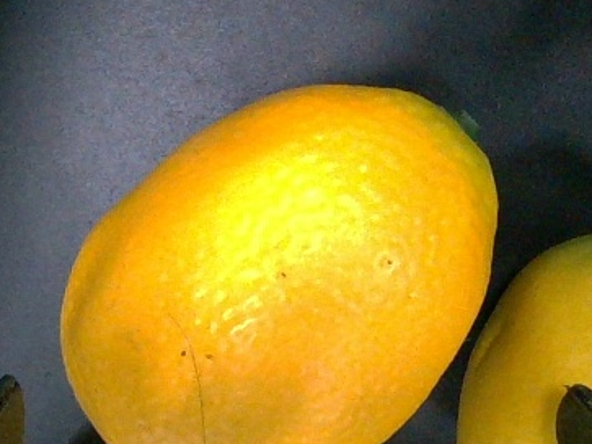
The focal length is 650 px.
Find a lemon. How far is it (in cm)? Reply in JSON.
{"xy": [266, 307], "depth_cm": 9.5}
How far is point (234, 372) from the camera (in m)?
0.097
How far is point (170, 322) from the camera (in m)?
0.098
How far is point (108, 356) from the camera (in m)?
0.106
